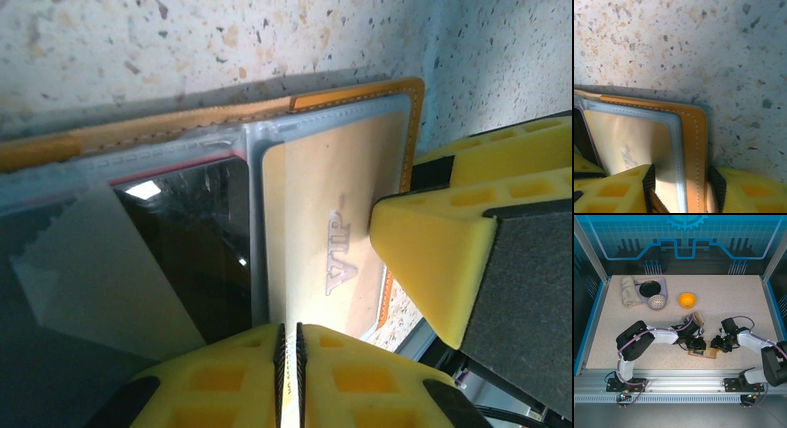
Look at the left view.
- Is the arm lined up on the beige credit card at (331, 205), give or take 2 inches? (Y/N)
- Y.
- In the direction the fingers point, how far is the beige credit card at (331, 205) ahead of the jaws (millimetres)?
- 19 millimetres.
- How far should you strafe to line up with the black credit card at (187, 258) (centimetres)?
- Left 2.1 centimetres.
